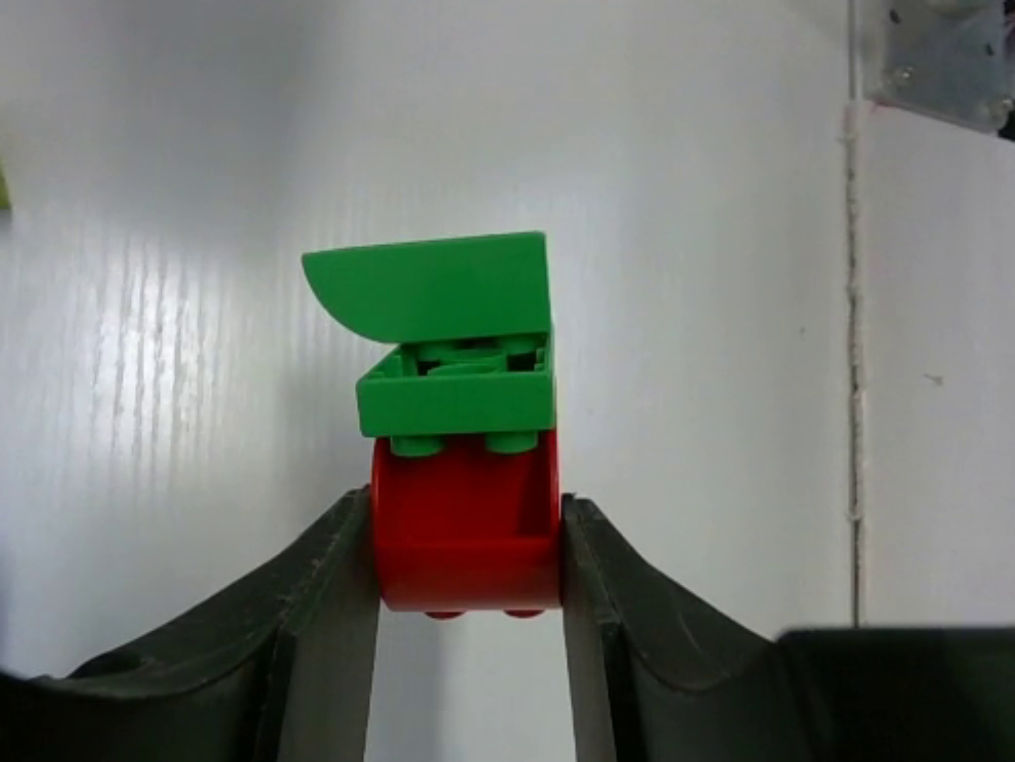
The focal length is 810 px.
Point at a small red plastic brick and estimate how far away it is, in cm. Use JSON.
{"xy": [467, 516], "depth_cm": 13.7}
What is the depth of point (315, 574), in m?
0.104
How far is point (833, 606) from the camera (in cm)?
32.4
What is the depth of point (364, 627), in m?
0.125
